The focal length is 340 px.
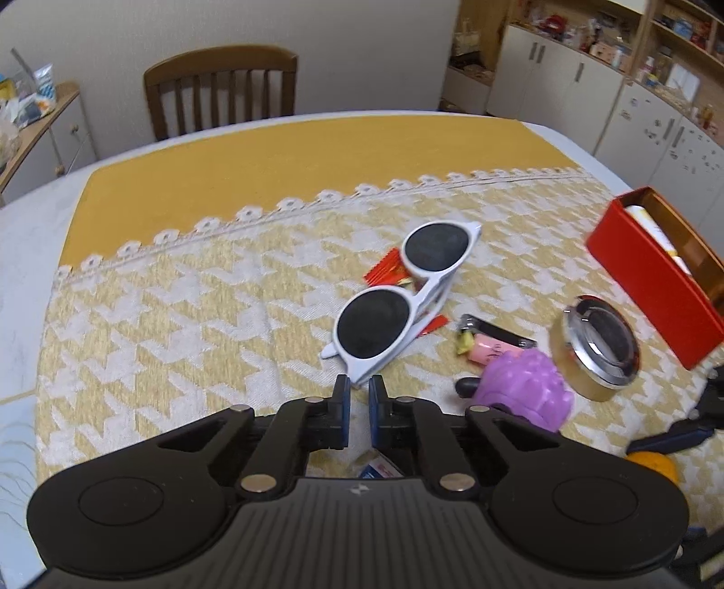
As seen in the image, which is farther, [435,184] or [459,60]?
[459,60]

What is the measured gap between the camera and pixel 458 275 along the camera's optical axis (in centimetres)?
23.3

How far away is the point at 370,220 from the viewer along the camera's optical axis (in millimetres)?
260

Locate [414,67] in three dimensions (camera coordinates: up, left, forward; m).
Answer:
(0.851, -0.203, 1.003)

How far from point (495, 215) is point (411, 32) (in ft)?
3.40

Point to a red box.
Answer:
(652,277)

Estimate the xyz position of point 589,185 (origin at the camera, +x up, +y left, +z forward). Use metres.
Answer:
(0.168, -0.333, 0.384)

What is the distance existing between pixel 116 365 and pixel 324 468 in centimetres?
13.5

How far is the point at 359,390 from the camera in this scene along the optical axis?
17.1 centimetres

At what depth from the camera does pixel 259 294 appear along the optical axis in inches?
8.03

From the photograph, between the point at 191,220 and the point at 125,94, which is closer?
the point at 191,220

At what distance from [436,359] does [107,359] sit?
0.20 meters

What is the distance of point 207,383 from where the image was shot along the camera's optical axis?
6.45 inches

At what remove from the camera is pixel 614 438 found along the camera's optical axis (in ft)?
0.53

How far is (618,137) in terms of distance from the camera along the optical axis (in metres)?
1.36

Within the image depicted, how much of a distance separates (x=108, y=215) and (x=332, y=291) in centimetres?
22.5

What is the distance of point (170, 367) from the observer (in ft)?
0.55

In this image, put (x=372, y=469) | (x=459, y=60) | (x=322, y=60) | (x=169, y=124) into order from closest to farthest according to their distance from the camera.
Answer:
(x=372, y=469)
(x=169, y=124)
(x=322, y=60)
(x=459, y=60)
